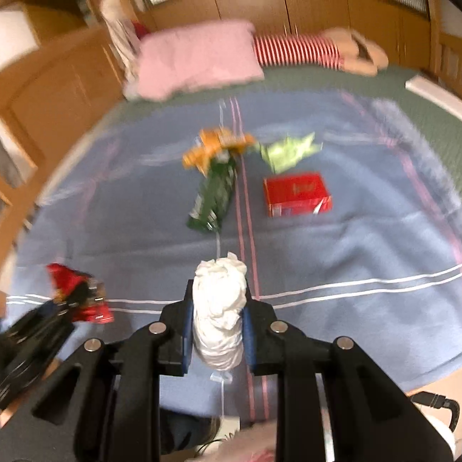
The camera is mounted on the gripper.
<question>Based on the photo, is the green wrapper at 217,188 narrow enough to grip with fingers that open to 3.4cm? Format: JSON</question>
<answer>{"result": false}</answer>
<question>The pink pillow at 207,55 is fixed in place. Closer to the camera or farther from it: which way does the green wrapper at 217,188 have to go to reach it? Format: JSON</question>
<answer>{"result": "farther"}</answer>
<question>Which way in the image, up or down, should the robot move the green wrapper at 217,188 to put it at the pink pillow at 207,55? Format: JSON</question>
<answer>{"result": "up"}</answer>
